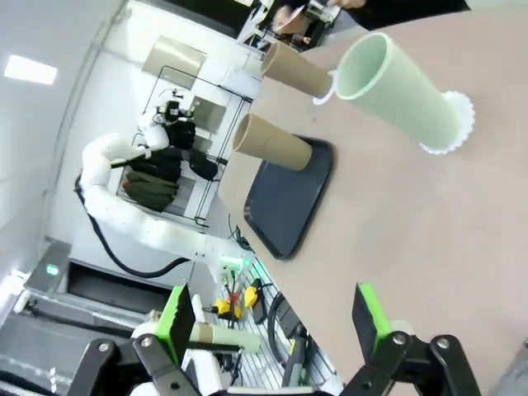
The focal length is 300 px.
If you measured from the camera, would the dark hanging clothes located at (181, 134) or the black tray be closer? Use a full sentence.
Of the dark hanging clothes located at (181, 134) and the black tray, the camera is closer to the black tray.

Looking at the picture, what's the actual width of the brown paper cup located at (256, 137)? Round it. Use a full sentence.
To grasp the brown paper cup located at (256, 137), the gripper must open about 7 centimeters.

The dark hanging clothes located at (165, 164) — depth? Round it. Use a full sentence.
Looking through the camera, the dark hanging clothes located at (165, 164) is about 392 centimeters away.

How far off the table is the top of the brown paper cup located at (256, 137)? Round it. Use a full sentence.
The top of the brown paper cup located at (256, 137) is 16 centimeters above the table.

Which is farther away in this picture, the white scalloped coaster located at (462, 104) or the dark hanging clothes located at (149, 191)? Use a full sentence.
As for the white scalloped coaster located at (462, 104) and the dark hanging clothes located at (149, 191), the farther away is the dark hanging clothes.

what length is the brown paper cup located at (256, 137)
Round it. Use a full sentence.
Tip to tip, the brown paper cup located at (256, 137) measures about 17 centimeters.

